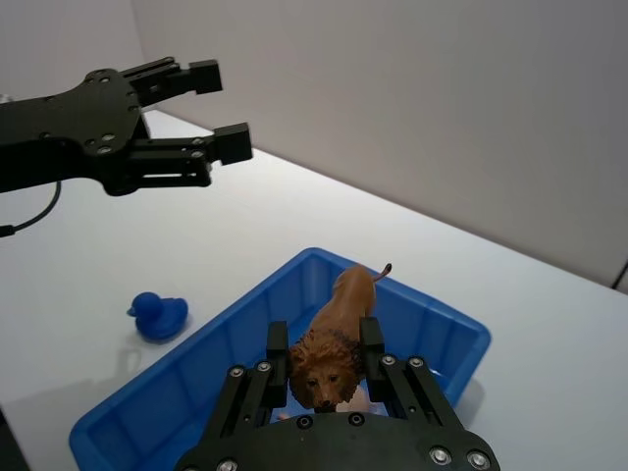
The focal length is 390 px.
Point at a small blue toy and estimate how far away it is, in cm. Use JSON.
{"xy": [160, 318], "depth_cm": 36.9}
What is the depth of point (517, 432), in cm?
30.0
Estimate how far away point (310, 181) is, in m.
0.633
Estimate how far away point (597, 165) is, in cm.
39.7
